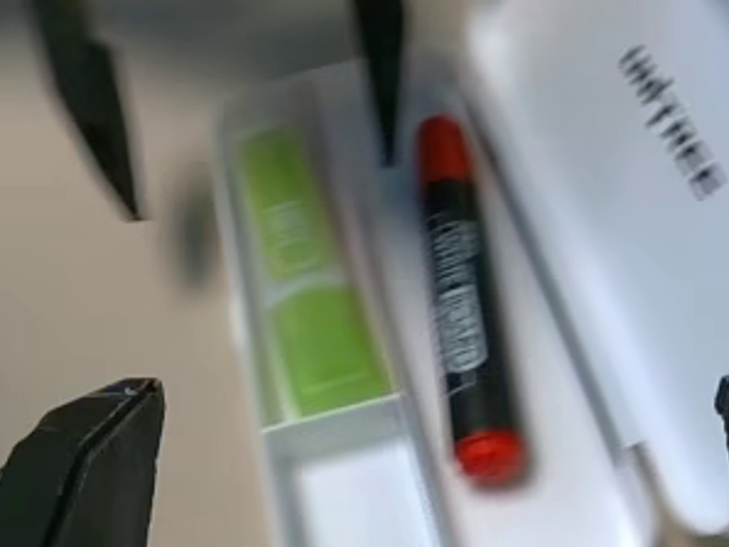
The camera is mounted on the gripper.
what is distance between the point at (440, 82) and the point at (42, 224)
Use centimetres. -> About 13.9cm.
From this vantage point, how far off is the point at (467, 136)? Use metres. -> About 0.296m.
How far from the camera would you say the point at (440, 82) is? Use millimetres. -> About 320mm.
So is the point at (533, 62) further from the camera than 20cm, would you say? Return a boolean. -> True
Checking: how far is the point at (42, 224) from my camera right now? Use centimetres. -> About 32.5cm.
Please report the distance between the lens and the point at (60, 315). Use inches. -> About 11.6in.
